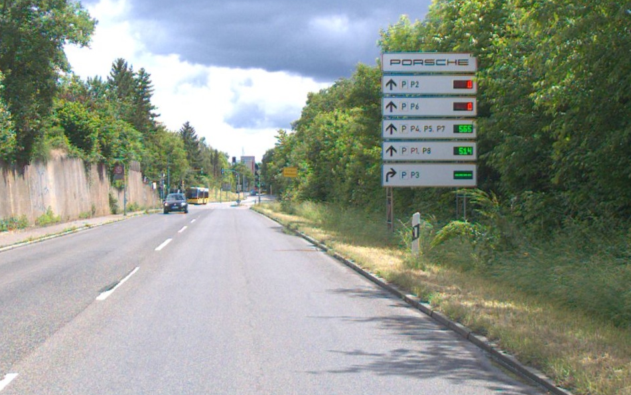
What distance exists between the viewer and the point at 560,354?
9.39 metres

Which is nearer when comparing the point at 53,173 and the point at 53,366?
the point at 53,366

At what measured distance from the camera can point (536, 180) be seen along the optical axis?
25857mm

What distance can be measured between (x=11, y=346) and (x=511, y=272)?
900 centimetres

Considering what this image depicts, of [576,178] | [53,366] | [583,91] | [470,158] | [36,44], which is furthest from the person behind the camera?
[36,44]

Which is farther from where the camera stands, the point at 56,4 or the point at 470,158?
the point at 56,4

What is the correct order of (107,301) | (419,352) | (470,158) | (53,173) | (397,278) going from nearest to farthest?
(419,352), (107,301), (397,278), (470,158), (53,173)

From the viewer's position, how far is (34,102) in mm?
40915

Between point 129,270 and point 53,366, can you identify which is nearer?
point 53,366

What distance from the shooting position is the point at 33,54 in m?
40.3

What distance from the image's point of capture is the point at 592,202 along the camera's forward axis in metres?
22.0

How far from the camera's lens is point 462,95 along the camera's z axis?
1126 inches

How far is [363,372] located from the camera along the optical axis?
30.0 ft

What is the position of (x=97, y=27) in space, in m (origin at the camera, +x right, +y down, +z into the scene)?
(-8.91, -6.60, 43.29)

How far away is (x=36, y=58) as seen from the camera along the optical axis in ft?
131

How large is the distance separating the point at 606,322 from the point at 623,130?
803 cm

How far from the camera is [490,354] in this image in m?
10.4

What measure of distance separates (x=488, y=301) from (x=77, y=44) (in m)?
29.9

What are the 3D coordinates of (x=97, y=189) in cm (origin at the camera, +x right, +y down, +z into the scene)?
(-1379, -46, 6701)

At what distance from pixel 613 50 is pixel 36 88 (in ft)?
95.5

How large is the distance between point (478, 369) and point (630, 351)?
160cm

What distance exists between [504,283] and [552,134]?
8273 mm

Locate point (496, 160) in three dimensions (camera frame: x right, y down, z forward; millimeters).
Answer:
(4230, -813, 25388)
